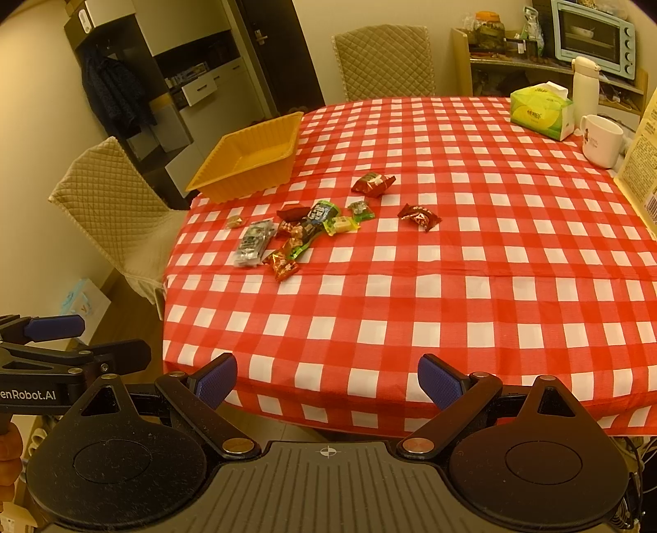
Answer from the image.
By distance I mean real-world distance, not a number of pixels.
the point at (536, 253) to the point at (116, 153) dist ... 62.7 inches.
distance camera to the point at (306, 249) ... 16.6 inches.
the point at (165, 515) depth estimate ... 1.4 inches.
farther item, the point at (223, 52) vs the point at (536, 253) ... The point at (223, 52).
measured distance the point at (306, 249) to the point at (184, 143) ... 93.6 inches.
range to the point at (458, 180) ... 17.3 inches.
viewer distance to the point at (184, 143) ... 85.6 inches.
estimated depth of the point at (116, 153) ... 43.5 inches.
